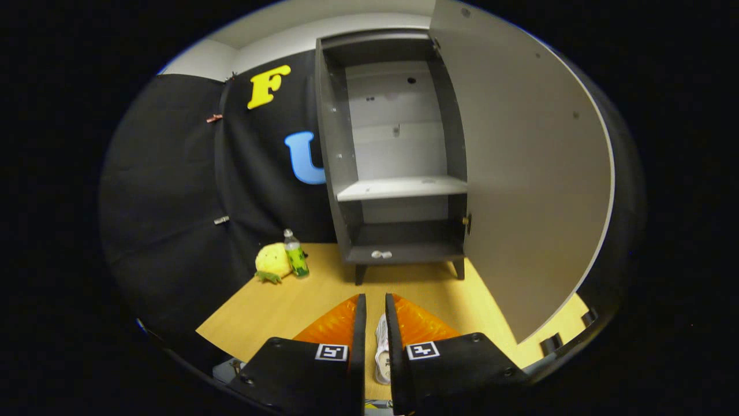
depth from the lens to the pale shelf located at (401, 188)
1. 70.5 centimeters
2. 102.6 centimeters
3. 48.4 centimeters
3

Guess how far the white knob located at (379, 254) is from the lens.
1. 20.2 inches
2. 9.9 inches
1

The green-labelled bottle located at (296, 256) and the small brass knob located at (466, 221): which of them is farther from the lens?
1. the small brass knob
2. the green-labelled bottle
2

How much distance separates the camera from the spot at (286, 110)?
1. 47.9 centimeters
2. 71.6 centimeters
2

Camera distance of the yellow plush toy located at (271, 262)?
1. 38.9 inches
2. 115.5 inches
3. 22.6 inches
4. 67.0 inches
3

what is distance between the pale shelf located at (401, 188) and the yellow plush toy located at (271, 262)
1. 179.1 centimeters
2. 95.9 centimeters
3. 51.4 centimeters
3

